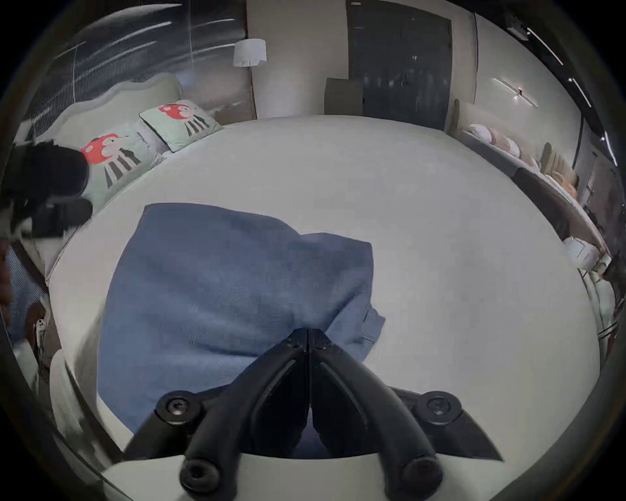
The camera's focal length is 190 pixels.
Input: depth from camera for point (x=297, y=170)
Answer in cm. Tell me briefly.
Output: 31.2 centimetres.
Input: depth from camera for point (x=438, y=222)
Answer in cm. Tell me briefly.
Output: 20.4 centimetres.
Input: depth from camera for point (x=272, y=94)
Answer in cm. Tell me briefly.
Output: 193.6 centimetres.
Input: depth from camera for point (x=424, y=213)
Answer in cm. Tell me briefly.
Output: 21.7 centimetres.
Input: depth from camera for point (x=232, y=172)
Answer in cm. Tell me briefly.
Output: 33.4 centimetres.
